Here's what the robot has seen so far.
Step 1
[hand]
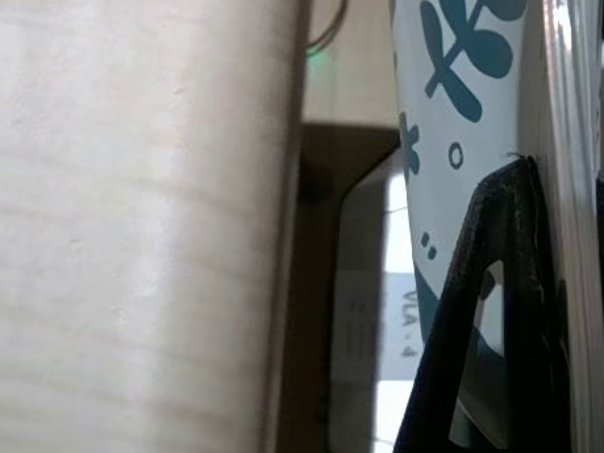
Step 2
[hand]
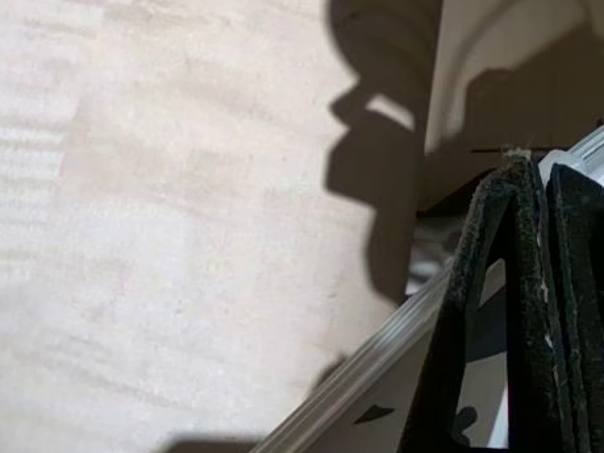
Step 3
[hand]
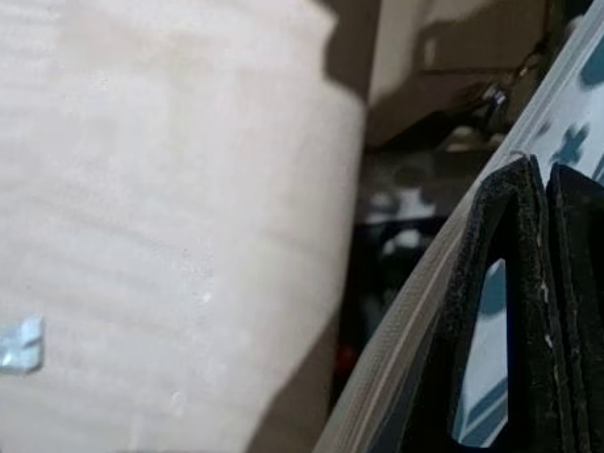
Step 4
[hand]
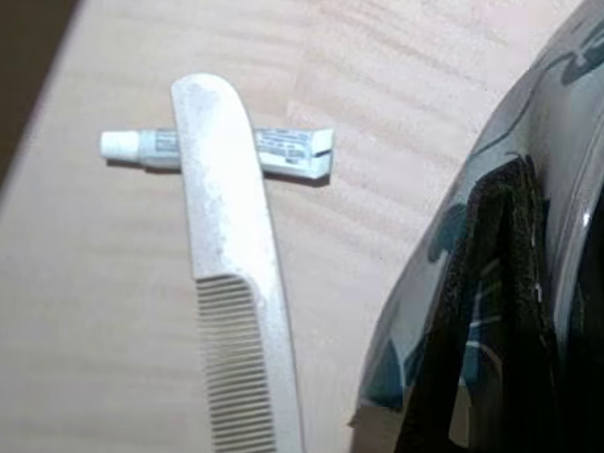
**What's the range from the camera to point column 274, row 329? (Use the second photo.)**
about 0.304m

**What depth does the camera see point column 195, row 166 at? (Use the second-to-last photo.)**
about 0.352m

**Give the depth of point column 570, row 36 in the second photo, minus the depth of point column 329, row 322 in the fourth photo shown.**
0.922m

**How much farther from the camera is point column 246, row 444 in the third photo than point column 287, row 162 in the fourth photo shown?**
0.053m

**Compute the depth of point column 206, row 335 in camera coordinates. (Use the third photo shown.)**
about 0.337m

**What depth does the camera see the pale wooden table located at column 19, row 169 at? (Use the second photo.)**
about 0.307m

